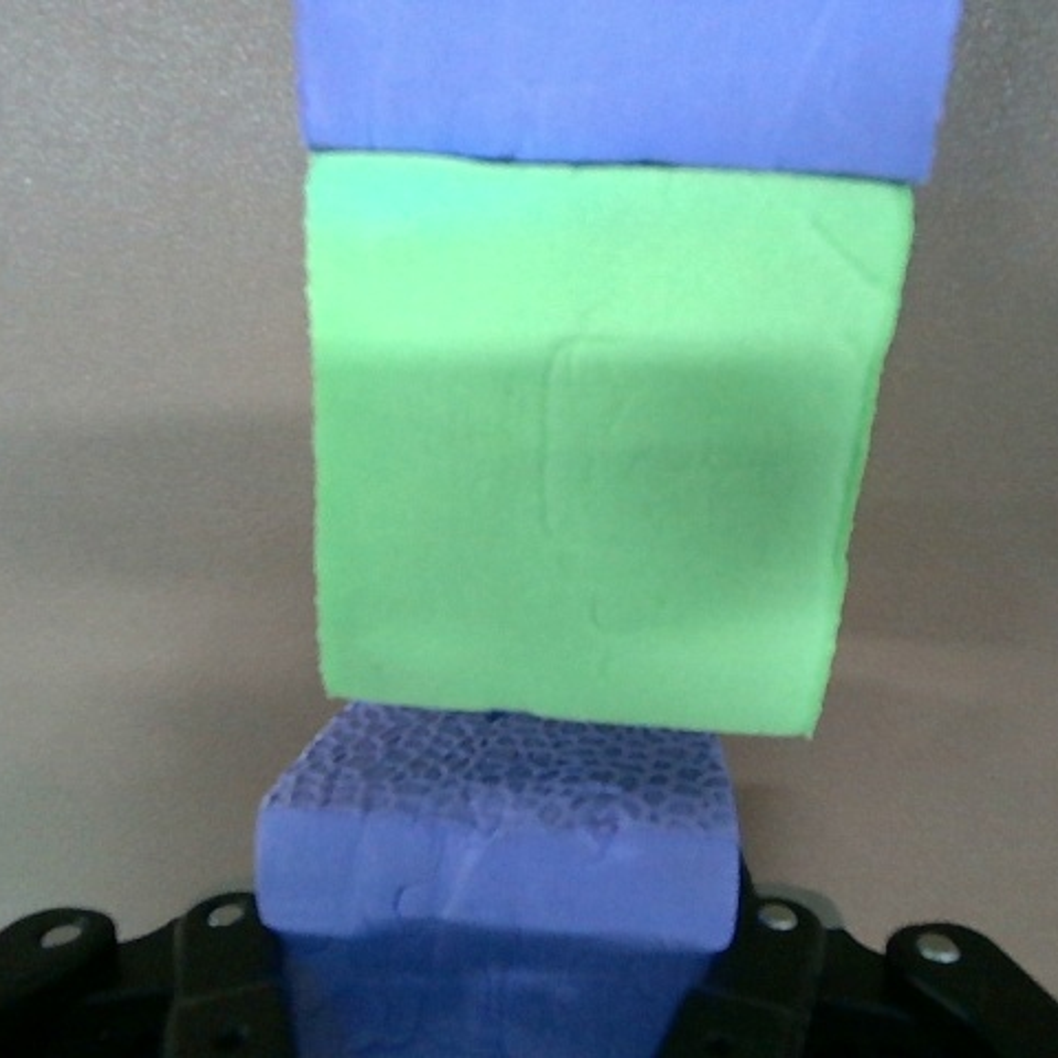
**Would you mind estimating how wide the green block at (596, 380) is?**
0.06 metres.

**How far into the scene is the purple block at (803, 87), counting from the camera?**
0.08 metres.

